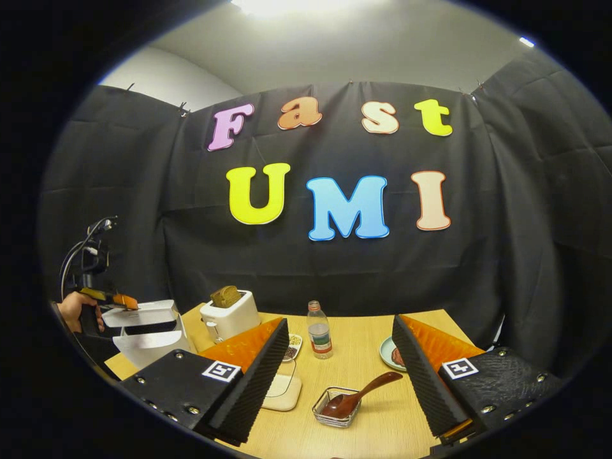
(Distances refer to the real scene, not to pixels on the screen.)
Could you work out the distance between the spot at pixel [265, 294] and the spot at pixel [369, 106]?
118 cm
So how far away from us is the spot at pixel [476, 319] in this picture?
63 cm
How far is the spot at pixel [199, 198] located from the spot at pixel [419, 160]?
109 cm
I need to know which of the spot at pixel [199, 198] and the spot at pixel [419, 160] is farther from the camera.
the spot at pixel [199, 198]
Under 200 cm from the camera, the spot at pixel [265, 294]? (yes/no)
yes
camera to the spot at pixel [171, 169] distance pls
96 cm
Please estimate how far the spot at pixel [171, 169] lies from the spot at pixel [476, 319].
184 cm
